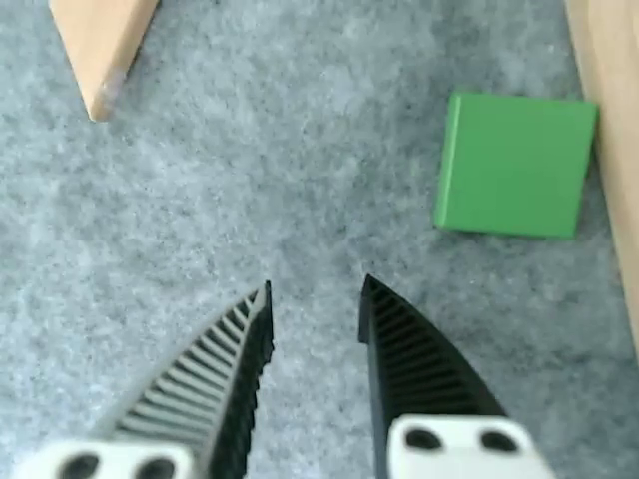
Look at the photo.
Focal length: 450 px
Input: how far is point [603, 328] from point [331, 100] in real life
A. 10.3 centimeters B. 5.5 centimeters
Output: A.
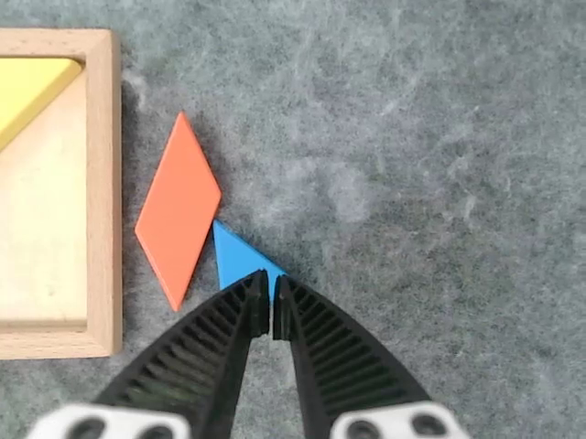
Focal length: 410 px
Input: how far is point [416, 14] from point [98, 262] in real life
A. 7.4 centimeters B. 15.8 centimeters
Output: B.
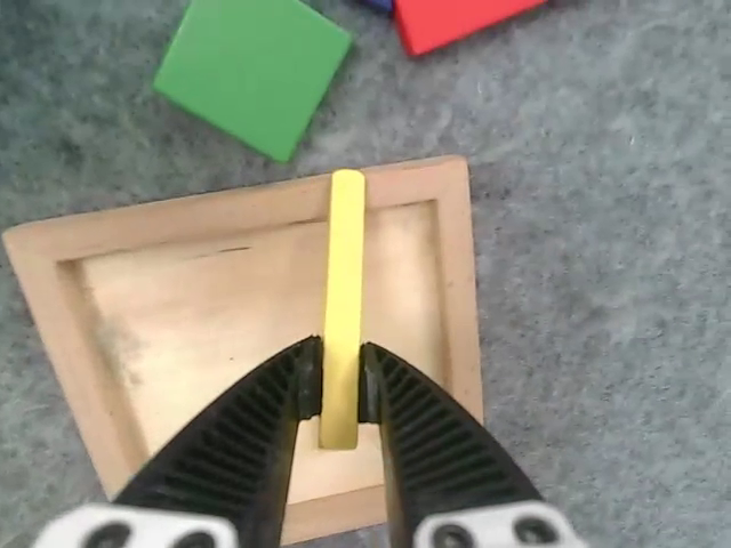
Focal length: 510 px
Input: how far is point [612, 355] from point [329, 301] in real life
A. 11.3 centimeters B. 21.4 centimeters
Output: A.
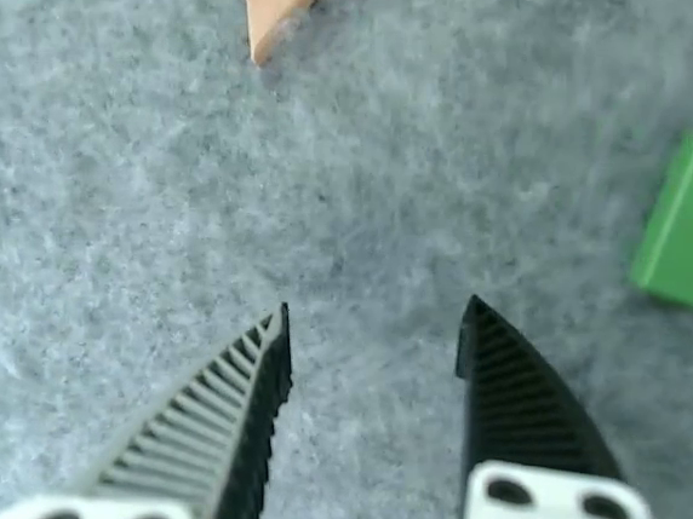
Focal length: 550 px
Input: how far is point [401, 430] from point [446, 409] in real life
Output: 1.3 centimeters.
